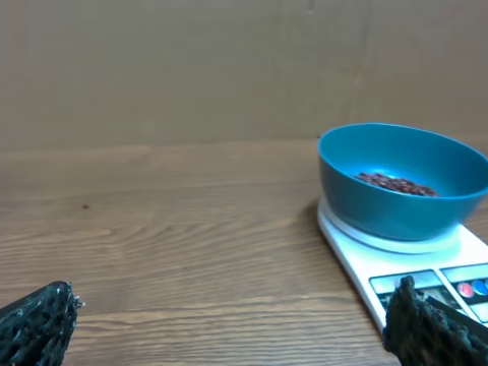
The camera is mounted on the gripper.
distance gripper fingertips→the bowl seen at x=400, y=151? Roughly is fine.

38 centimeters

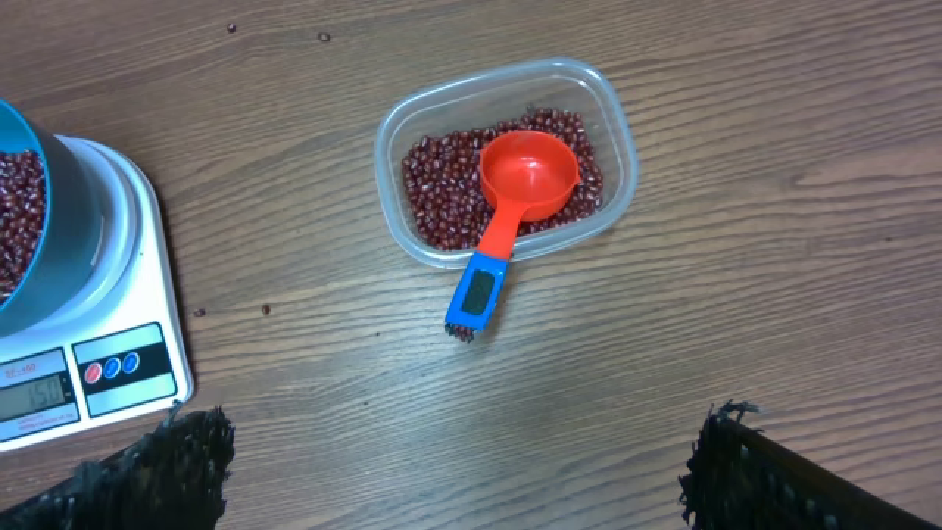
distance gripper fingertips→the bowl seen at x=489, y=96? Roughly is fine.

27 centimeters

